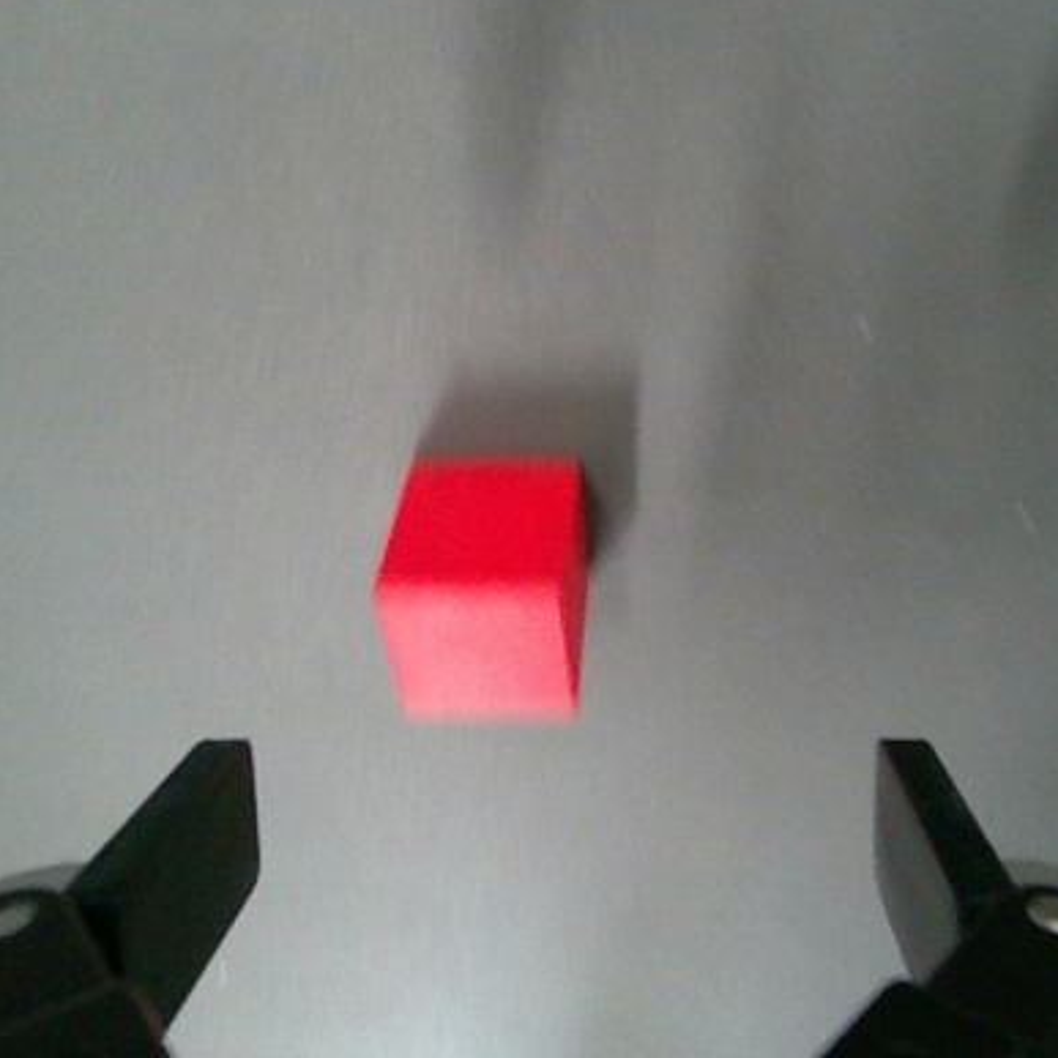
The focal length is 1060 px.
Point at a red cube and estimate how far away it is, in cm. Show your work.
Position in the image: (482, 589)
Edges: (482, 457), (482, 720)
Size in the image = 720 - 457 = 263 px
Actual size: about 5.1 cm
Distance from the camera = focal length * actual size / size in the image = 1060 * 5.1 / 263 = 20.6 cm
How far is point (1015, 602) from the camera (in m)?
0.229
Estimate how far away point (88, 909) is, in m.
0.112
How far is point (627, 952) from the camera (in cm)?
31.0
